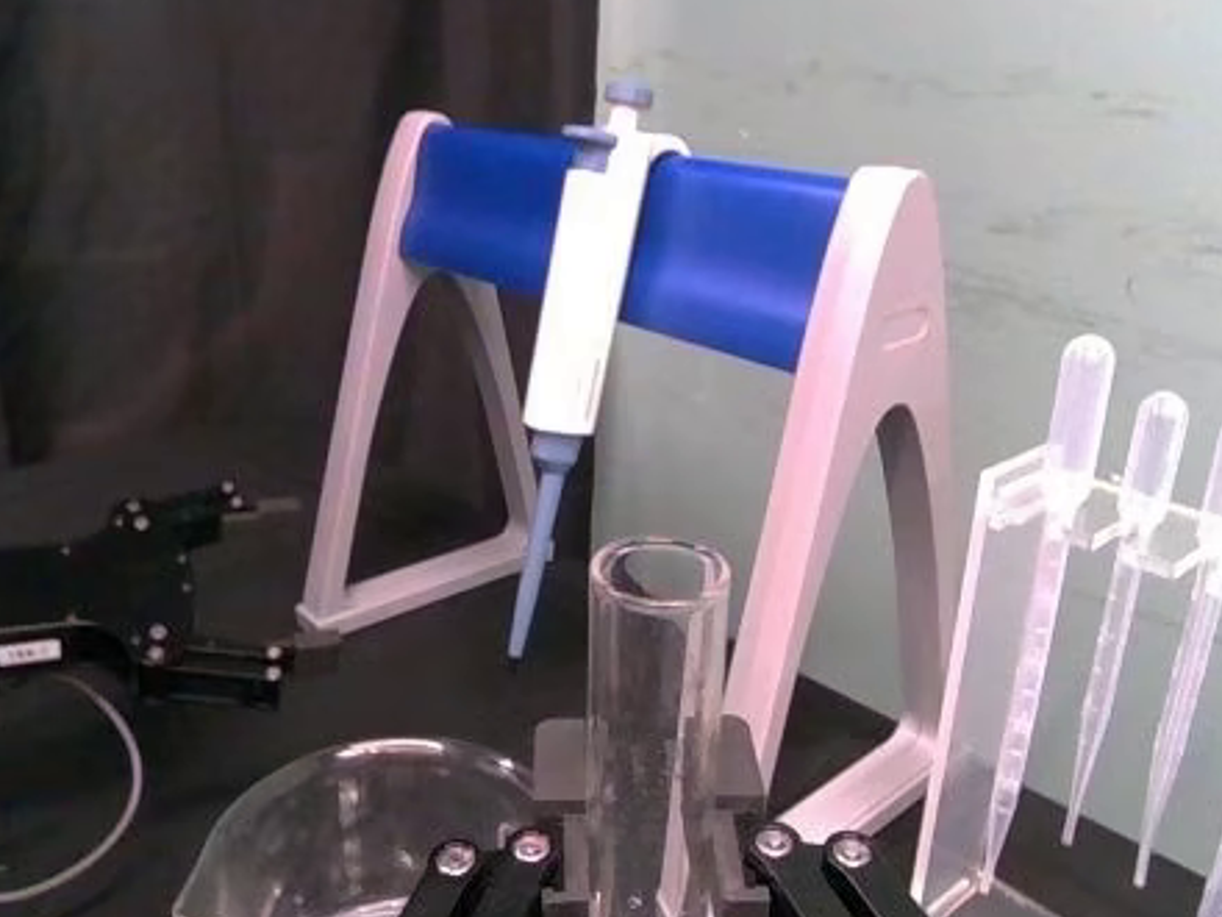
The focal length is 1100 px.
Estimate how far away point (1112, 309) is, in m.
0.705
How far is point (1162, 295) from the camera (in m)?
0.680
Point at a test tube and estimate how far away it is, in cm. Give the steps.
Position in the image: (656, 648)
Edge pixels: (588, 760), (716, 762)
Span in pixels = √((716 − 588)² + (762 − 760)²) = 128 px
True span ≈ 1.6 cm
Distance = focal length × true span ÷ span in pixels = 1100 × 1.6 ÷ 128 = 13.8 cm
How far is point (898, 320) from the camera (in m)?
0.369
